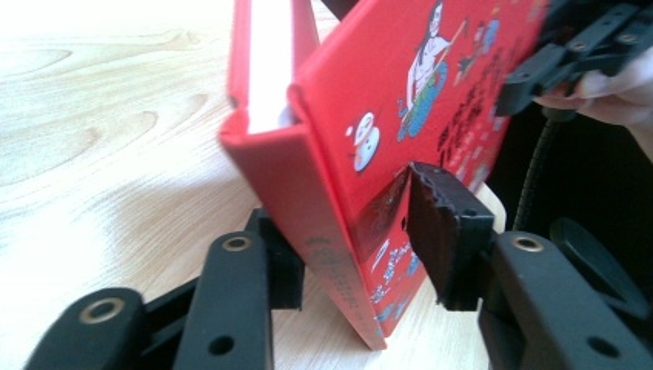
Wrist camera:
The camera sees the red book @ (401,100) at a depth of 82 mm.
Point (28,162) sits 177 mm from the camera.
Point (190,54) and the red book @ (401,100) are 268 mm apart.
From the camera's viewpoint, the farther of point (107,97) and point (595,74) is point (107,97).
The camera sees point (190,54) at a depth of 292 mm.
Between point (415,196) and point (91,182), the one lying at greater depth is point (91,182).
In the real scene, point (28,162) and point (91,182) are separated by 30 mm, point to point.
